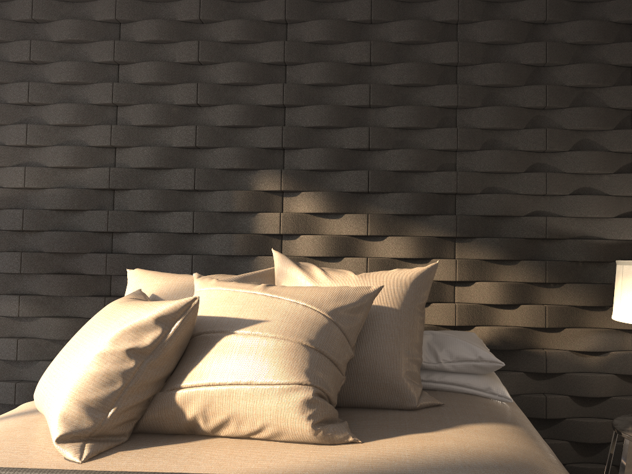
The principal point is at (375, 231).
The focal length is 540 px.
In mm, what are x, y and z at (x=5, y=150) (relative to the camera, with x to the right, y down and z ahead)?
(-1734, -378, 2546)

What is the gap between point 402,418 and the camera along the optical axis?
1.62 m

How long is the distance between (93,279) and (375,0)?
6.03ft

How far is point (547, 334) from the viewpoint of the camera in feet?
8.04

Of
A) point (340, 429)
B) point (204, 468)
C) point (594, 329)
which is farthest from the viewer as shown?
point (594, 329)

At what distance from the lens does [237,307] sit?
1.57 metres

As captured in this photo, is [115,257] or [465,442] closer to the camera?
[465,442]

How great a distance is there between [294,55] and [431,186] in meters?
0.88

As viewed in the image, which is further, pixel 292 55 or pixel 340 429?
pixel 292 55

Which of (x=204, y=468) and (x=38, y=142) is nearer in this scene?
(x=204, y=468)

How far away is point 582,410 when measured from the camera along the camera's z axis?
2.42 meters

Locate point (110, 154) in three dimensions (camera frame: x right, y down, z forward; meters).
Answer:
(-1.25, -0.36, 2.55)

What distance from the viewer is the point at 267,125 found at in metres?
2.52

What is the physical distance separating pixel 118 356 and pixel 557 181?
6.22 ft

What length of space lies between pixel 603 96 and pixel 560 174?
0.42 meters

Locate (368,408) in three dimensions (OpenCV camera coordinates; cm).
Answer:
(-2, 56, 172)

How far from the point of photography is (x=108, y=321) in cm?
147

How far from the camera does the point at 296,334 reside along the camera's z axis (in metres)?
1.49

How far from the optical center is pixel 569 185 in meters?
2.46

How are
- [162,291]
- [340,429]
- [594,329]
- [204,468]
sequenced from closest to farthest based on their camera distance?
1. [204,468]
2. [340,429]
3. [162,291]
4. [594,329]

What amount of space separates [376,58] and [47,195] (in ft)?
5.45

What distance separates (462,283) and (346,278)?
2.54ft

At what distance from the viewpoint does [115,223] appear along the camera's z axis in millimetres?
2501
